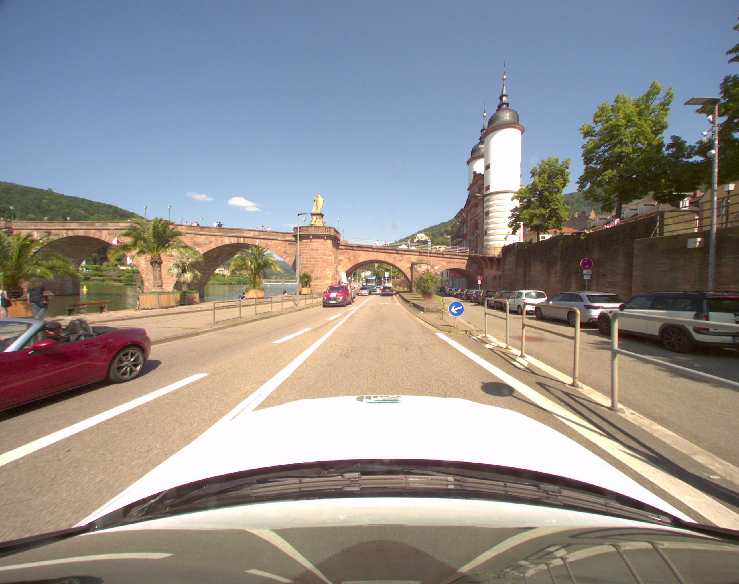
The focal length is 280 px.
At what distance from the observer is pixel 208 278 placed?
174 ft

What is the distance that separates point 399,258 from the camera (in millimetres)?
42939

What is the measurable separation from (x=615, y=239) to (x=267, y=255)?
27.2 m

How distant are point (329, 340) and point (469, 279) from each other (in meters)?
42.9

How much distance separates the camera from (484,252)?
4072 centimetres

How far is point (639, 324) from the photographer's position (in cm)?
780

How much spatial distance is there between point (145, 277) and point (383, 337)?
52.2 metres

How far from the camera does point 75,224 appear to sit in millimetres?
45886

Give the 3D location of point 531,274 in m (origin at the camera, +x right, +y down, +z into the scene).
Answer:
(12.58, -1.28, 22.22)

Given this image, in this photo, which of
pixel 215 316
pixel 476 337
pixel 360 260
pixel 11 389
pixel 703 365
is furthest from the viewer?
pixel 360 260

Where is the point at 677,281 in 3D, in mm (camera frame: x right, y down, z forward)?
(10770, -296, 9839)

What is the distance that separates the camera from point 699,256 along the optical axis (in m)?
9.10

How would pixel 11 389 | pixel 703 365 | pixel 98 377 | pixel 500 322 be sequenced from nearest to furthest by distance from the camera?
1. pixel 11 389
2. pixel 98 377
3. pixel 703 365
4. pixel 500 322

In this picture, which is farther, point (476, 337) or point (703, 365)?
point (476, 337)

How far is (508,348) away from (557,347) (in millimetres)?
1426

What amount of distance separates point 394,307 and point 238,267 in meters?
15.9

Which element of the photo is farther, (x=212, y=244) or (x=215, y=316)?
(x=212, y=244)

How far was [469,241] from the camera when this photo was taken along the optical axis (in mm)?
48389

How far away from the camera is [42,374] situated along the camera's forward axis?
3.70 m

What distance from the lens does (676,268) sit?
9885 millimetres

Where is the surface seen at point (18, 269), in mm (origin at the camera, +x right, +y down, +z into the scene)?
(-16763, -946, 13001)

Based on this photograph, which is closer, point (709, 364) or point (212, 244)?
point (709, 364)

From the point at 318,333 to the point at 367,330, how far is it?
1875 mm
